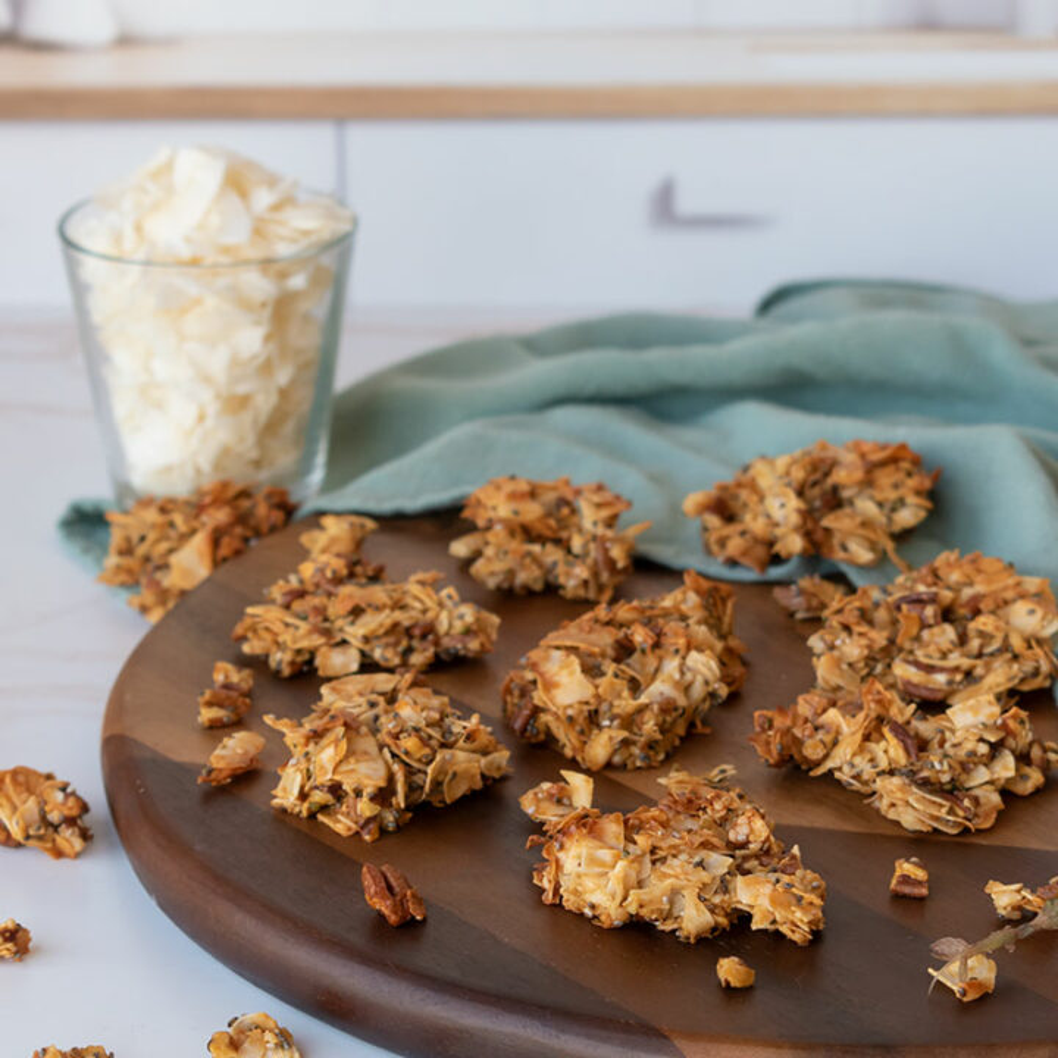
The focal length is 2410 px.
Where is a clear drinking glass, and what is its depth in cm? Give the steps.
Location: (209, 363)
Opposite edges: (80, 328), (329, 396)
Size in the image = √((329 - 80)² + (396 - 328)²) = 258 px
Real size ≈ 7.3 cm
Depth = focal length · real size / size in the image = 2410 · 7.3 / 258 = 68.2 cm
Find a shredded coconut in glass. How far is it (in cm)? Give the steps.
Location: (206, 318)
Opposite edges: (209, 150), (209, 479)
Size in the image = 479 - 150 = 329 px
Real size ≈ 9.2 cm
Depth = focal length · real size / size in the image = 2410 · 9.2 / 329 = 67.4 cm
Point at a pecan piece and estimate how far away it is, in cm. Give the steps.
Location: (391, 894)
Opposite edges: (363, 866), (422, 920)
Size in the image = √((422 - 363)² + (920 - 866)²) = 80 px
Real size ≈ 1.7 cm
Depth = focal length · real size / size in the image = 2410 · 1.7 / 80 = 51.2 cm
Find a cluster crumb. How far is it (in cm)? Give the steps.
Location: (673, 861)
Opposite edges: (532, 838), (823, 891)
Size in the image = √((823 - 532)² + (891 - 838)²) = 296 px
Real size ≈ 6.4 cm
Depth = focal length · real size / size in the image = 2410 · 6.4 / 296 = 52.1 cm
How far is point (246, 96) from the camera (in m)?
0.908
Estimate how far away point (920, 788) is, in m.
0.552
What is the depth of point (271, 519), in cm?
67.5
